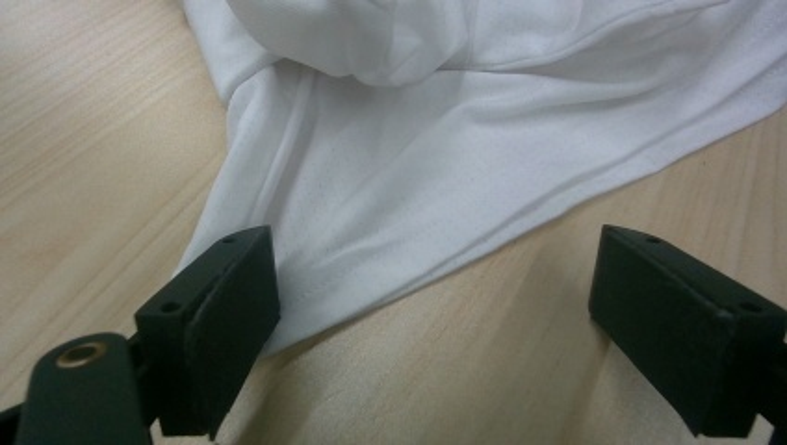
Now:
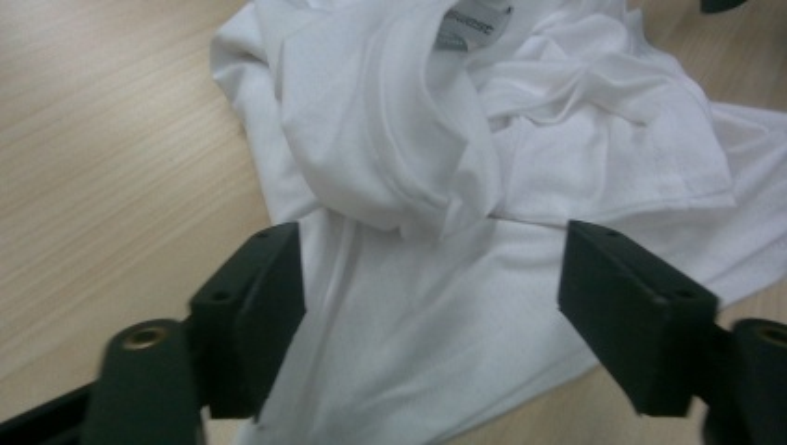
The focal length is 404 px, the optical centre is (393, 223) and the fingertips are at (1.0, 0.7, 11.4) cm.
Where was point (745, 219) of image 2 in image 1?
[741, 43]
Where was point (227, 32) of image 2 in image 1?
out of view
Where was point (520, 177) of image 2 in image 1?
[487, 16]
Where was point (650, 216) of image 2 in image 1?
[632, 32]
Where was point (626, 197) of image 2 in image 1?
[604, 13]
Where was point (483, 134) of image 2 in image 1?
out of view
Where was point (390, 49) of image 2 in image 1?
out of view
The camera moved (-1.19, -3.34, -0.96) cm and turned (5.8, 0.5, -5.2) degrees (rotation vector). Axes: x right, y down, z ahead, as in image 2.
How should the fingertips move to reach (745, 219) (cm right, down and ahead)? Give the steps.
In image 1: (741, 43)
Lens distortion: small
Corrected for the turn = (741, 43) rotated by (-5.8, -0.5, 5.2) degrees = (735, 121)
Disparity in y = 121 − 219 = -98 px
Pixels from centre = 121 − 223 = -102 px
Depth = (focal length × move down − pixels from centre × move ahead) / disparity = (404 × (-3.34) − (-102) × (-0.96)) / (-98) = (-1349.36 − 97.92) / (-98) = -1447.28 / (-98) = 14.8 cm
Right of the camera = (x − centre x) × depth / focal length = (745 − 393) × 14.8 / 404 = 12.9 cm
Down from the camera = (y − centre y) × depth / focal length = (219 − 223) × 14.8 / 404 = -0.1 cm
From the fingertips = (right, down, depth) − fingertips = (12.9, -0.1, 14.8) − (1.0, 0.7, 11.4) = (11.9, -0.8, 3.4) cm
Between the fingers? no
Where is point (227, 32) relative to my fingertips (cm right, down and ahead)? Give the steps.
In image 1: out of view, so can't triangulate
Estimated depth ≈ 16.3 cm
Right of the camera = (x − centre x) × depth / focal length = (227 − 393) × 16.3 / 404 = -6.7 cm
Down from the camera = (y − centre y) × depth / focal length = (32 − 223) × 16.3 / 404 = -7.7 cm
From the fingertips = (right, down, depth) − fingertips = (-6.7, -7.7, 16.3) − (1.0, 0.7, 11.4) = (-7.7, -8.4, 4.9) cm
Between the fingers? no
